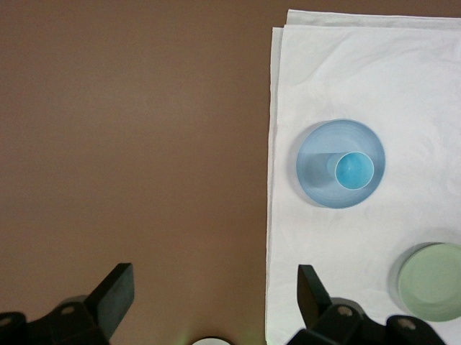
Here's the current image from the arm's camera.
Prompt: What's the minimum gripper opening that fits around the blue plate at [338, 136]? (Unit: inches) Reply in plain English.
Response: The physical width of the blue plate at [338, 136] comes out to 7.9 inches.

